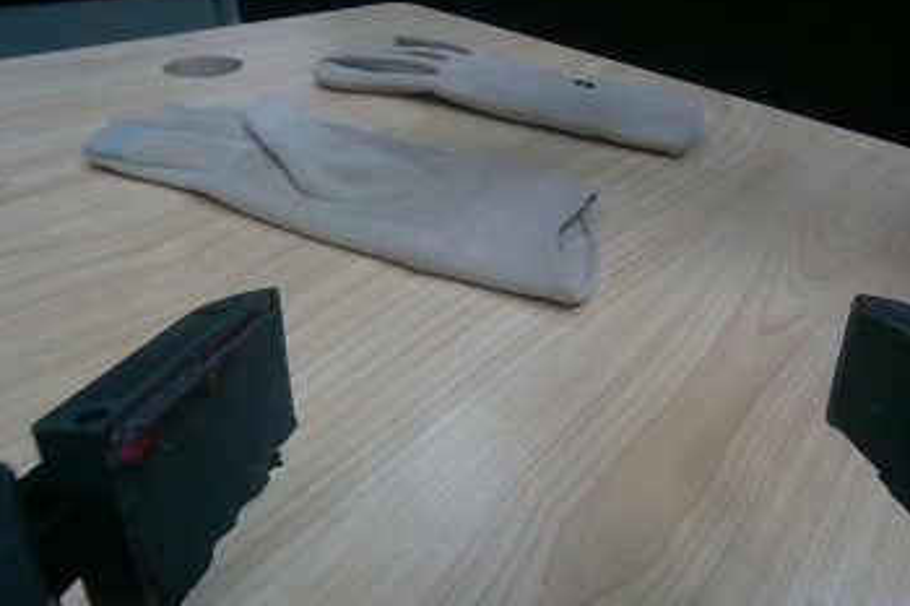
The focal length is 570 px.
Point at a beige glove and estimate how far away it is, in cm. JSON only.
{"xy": [620, 113], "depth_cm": 32.9}
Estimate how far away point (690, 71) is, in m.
0.470
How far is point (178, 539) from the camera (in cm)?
6.5
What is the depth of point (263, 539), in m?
0.128
